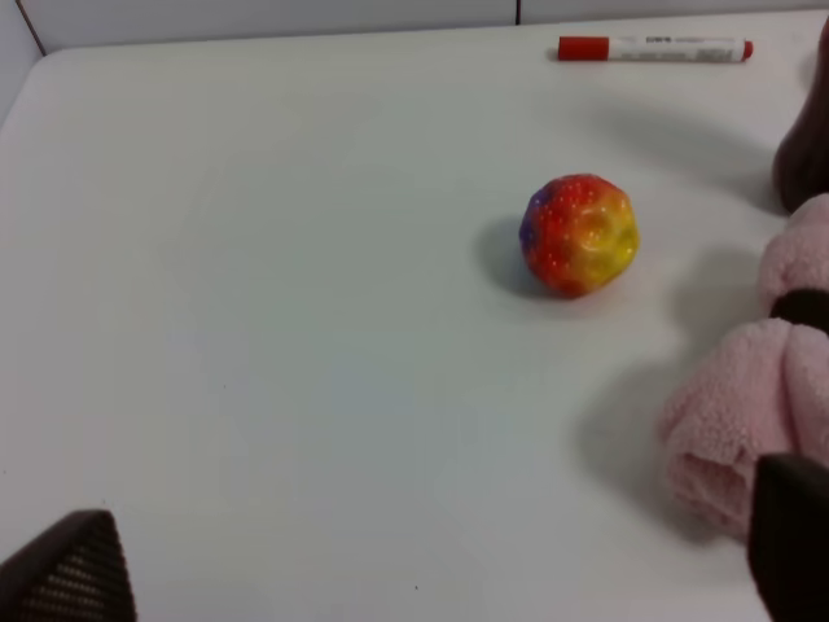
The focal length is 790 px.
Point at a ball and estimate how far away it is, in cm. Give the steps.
Pixel: (579, 233)
Edge pixels: (559, 177), (597, 289)
Apparent size = √((597 − 559)² + (289 − 177)²) = 118 px
Actual size ≈ 6.7 cm
Distance = focal length × actual size ÷ apparent size = 790 × 6.7 ÷ 118 = 44.9 cm
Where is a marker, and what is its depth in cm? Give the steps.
Pixel: (654, 49)
Edge pixels: (557, 48), (751, 50)
Apparent size = √((751 − 557)² + (50 − 48)²) = 194 px
Actual size ≈ 14.7 cm
Distance = focal length × actual size ÷ apparent size = 790 × 14.7 ÷ 194 = 59.9 cm
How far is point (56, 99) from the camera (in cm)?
63.0
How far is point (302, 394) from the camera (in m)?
0.43
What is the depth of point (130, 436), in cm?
41.9
